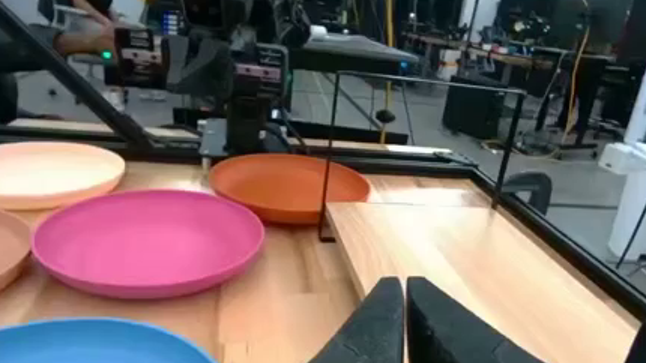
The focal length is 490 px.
Relative to the camera, the orange-red plate near (284, 185) sits at a depth of 65.4 centimetres.
Point (42, 333) and point (582, 98) differ in depth, and the closer of them is point (42, 333).
The distance separating the orange-red plate near (284, 185) and point (42, 333) is roughly 37.5 centimetres.
